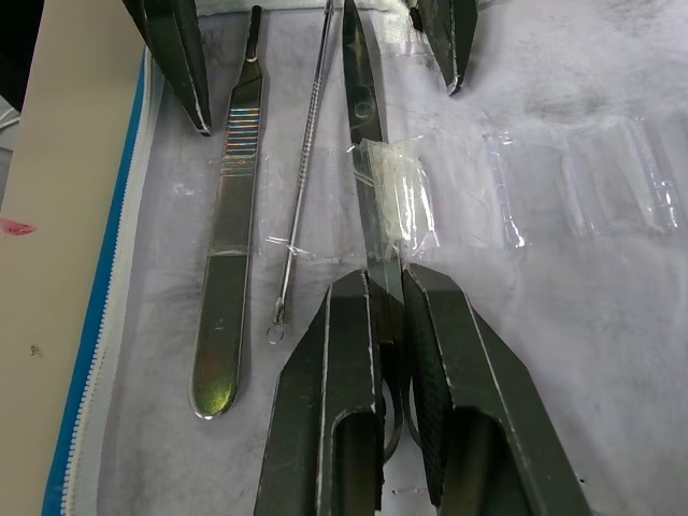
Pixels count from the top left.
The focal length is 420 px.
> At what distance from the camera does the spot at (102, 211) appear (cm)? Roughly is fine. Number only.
12
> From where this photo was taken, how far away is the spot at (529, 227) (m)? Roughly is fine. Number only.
0.11
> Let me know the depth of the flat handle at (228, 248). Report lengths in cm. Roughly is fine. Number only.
11
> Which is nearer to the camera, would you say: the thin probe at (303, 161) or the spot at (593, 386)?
spot at (593, 386)
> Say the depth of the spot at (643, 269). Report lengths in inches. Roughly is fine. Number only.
4
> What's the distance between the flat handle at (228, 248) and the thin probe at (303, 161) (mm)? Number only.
32
